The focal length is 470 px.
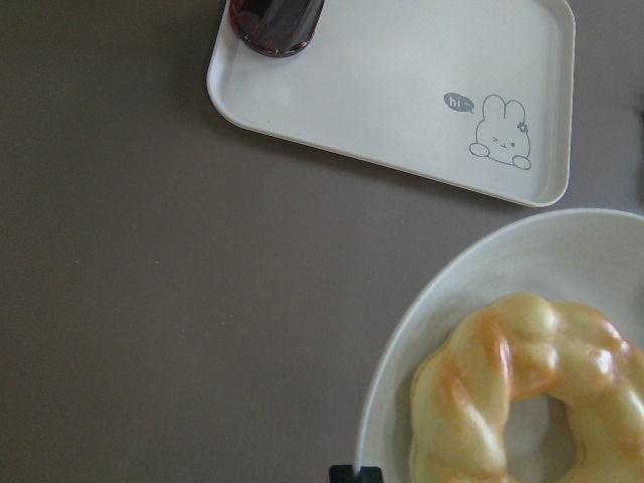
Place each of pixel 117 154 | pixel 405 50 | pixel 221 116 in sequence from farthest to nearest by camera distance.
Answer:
1. pixel 405 50
2. pixel 221 116
3. pixel 117 154

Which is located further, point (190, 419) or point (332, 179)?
point (332, 179)

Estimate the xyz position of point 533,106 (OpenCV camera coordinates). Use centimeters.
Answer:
(18.9, -12.4, 41.9)

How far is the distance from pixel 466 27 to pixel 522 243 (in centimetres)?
30.4

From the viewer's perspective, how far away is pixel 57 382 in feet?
0.938

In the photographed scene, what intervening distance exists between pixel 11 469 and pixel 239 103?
0.277m

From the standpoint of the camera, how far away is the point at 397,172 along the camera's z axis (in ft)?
1.226

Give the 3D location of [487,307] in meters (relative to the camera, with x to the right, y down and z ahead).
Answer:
(0.062, 0.024, 0.176)

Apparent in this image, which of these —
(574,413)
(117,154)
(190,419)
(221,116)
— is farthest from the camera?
(221,116)

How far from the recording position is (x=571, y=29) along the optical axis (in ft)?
1.447

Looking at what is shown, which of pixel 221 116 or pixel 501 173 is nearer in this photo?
pixel 221 116

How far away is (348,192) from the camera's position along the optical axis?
1.179 feet

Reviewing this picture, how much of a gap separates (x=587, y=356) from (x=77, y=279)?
0.937 feet

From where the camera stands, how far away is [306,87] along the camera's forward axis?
36.7 cm

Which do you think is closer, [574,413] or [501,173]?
[574,413]

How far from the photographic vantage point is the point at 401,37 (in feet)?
1.306

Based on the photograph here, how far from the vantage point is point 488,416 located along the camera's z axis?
0.516 ft

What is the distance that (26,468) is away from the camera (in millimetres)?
273

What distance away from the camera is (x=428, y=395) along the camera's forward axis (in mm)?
162

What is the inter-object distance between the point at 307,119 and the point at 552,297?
0.229 m

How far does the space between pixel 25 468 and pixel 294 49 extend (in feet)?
1.081

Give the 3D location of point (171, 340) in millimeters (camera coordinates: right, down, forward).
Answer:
(-99, 63, 307)

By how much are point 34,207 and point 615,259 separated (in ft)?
1.078
